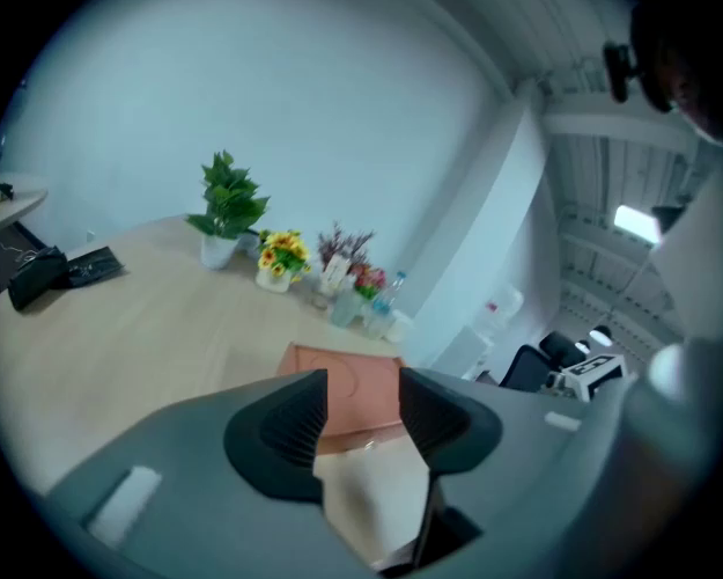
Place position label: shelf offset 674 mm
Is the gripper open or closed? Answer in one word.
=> Open
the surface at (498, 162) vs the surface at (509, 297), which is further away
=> surface at (509, 297)
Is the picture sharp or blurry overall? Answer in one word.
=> Blurry
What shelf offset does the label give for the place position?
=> The label gives a shelf offset of 674 mm.
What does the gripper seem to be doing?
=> Reaching toward a reddish tray
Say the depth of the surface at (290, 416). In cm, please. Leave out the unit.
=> 6.0
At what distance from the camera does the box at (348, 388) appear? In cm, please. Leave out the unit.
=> 24.7
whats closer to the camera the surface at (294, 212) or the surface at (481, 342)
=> surface at (294, 212)
